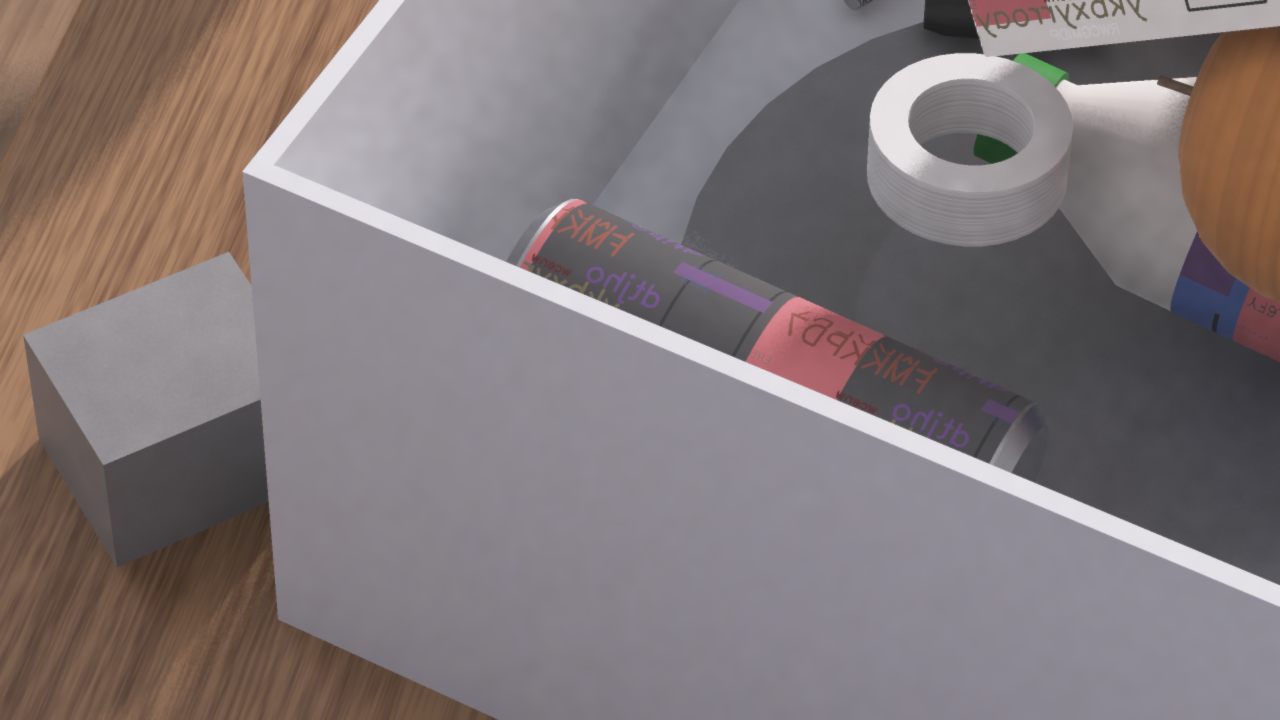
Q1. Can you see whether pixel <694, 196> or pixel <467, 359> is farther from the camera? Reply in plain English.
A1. Depth comparison of pixel <694, 196> and pixel <467, 359>: the farther is pixel <694, 196>.

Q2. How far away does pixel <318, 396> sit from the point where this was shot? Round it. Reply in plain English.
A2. The distance from the camera to pixel <318, 396> is 93 centimetres.

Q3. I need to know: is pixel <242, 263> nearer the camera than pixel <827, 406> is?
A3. No

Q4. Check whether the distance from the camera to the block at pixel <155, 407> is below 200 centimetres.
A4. Yes

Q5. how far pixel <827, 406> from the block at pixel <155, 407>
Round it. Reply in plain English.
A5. Straight-line distance, pixel <827, 406> to the block at pixel <155, 407>: 23 centimetres.

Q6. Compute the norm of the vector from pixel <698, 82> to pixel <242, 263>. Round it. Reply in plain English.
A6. As the crow flies, pixel <698, 82> to pixel <242, 263> is 14 centimetres.

